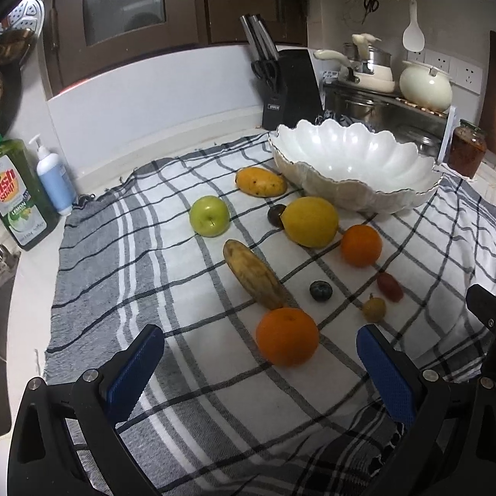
To stretch a string straight from the camera to one object, which needs the longer string, the green apple near [208, 216] or the orange near [287, 333]? Return JSON.
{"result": "the green apple"}
If the green apple near [208, 216] and the dark fruit near [321, 290] are sorted by x with reverse=True, which ends up last, the green apple near [208, 216] or the dark fruit near [321, 290]? Return JSON.
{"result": "the green apple"}
